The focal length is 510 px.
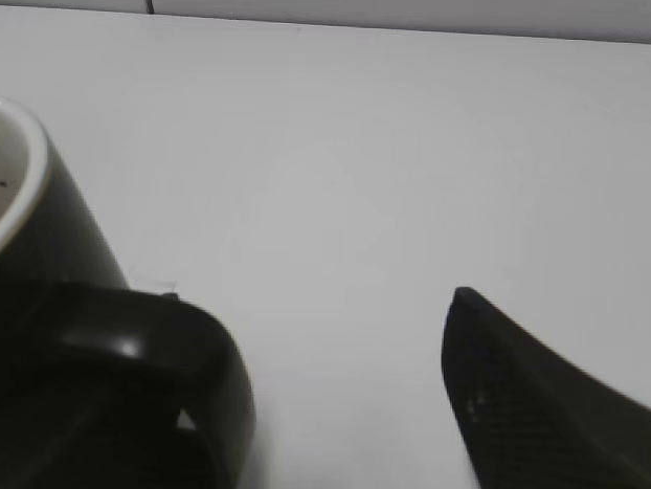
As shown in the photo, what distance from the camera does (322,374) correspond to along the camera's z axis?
156 millimetres

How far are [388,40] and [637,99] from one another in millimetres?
143

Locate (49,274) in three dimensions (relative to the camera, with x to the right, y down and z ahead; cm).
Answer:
(-4.5, 0.5, 8.5)

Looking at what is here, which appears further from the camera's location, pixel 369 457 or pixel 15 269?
pixel 369 457

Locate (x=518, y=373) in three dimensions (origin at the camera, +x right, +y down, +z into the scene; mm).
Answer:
(32, 21, 86)

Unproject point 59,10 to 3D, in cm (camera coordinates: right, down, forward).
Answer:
(-18.3, -16.1, 35.1)

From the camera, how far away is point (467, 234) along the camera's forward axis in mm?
199

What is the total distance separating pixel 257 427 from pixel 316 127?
152mm

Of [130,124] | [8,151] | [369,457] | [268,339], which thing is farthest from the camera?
[130,124]

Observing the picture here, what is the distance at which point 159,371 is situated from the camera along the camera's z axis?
7.8 cm

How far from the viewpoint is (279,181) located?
22.1cm

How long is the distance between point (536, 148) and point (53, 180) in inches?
8.29

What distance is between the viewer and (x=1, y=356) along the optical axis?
0.077 metres

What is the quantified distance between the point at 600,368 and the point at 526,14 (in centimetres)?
24.7

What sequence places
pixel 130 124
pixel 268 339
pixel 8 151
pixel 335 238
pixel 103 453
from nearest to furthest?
pixel 103 453
pixel 8 151
pixel 268 339
pixel 335 238
pixel 130 124

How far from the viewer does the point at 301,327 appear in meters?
0.168

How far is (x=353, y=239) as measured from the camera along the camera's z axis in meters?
0.197

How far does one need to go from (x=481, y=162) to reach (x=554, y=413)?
0.171 metres

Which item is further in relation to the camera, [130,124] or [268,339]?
[130,124]

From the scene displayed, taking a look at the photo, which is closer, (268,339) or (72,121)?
(268,339)

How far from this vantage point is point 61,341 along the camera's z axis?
7.9 centimetres

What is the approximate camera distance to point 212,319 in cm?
8.6
